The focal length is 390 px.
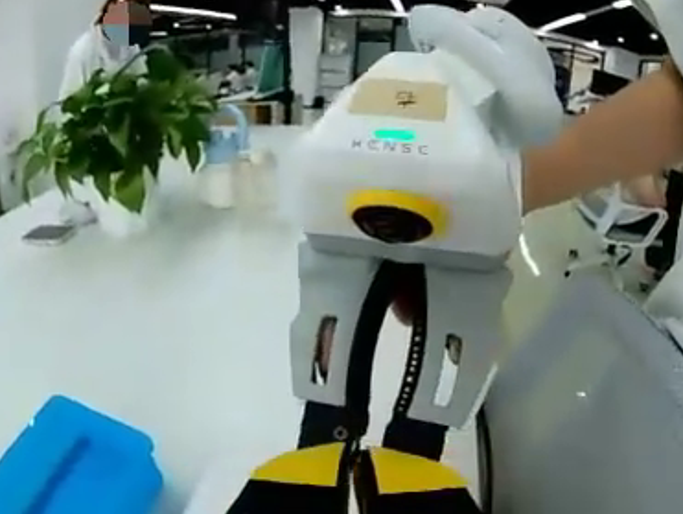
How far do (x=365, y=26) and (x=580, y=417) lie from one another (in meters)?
5.470

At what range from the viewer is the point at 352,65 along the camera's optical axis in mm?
4867

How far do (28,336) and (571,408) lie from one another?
0.624 m

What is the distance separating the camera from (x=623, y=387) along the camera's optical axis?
0.725ft

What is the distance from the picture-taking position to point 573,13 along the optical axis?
403.4 cm

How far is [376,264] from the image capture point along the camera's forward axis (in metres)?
0.138

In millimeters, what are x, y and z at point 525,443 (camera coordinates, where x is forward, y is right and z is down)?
(279, 156, 160)

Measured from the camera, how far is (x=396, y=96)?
92 millimetres

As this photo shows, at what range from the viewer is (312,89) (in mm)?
5035

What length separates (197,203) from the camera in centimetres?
79.4

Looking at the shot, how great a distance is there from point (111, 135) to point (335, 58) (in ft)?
16.612

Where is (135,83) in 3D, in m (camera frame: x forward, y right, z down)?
(0.549, -0.355, -0.293)

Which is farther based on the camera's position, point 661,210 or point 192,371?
point 661,210

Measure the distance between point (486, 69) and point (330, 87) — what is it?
5419 millimetres

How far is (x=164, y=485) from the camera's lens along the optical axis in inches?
10.16

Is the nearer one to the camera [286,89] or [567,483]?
[567,483]

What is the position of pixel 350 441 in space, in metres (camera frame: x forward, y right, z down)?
(0.131, 0.003, 0.067)

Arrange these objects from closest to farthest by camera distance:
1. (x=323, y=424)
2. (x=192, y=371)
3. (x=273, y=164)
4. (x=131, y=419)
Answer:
(x=323, y=424), (x=131, y=419), (x=192, y=371), (x=273, y=164)

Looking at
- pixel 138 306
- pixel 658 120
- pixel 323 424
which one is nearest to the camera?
pixel 323 424

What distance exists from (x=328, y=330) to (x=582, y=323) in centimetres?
24.9

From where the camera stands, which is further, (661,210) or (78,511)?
(661,210)

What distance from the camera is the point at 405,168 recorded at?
0.086m

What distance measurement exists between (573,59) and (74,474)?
6346mm
